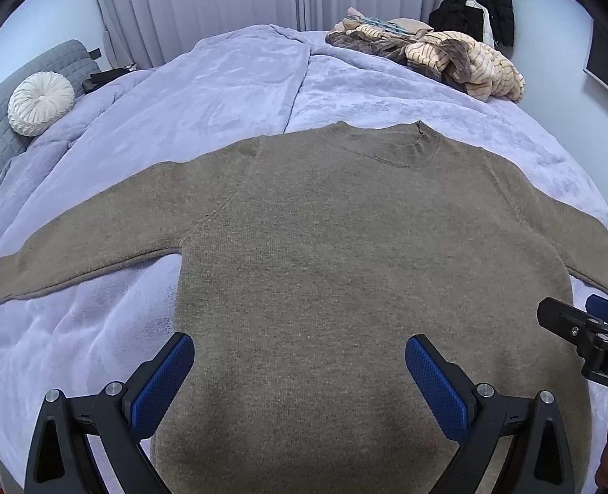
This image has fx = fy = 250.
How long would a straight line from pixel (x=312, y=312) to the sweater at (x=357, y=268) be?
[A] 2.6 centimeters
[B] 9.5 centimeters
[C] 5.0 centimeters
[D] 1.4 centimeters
[C] 5.0 centimeters

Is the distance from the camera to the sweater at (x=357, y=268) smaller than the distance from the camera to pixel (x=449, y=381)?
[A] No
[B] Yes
[A] No

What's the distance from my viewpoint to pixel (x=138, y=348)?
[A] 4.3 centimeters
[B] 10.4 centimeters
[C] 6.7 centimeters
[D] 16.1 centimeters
[D] 16.1 centimeters

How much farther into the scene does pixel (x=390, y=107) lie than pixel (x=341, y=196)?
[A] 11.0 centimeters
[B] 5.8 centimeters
[A] 11.0 centimeters

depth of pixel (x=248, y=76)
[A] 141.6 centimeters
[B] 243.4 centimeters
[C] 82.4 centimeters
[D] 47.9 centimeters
[D] 47.9 centimeters

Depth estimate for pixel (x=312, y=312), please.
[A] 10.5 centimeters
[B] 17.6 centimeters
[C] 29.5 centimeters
[B] 17.6 centimeters

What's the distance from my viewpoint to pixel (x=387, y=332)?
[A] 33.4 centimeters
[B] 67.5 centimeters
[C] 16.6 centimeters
[C] 16.6 centimeters

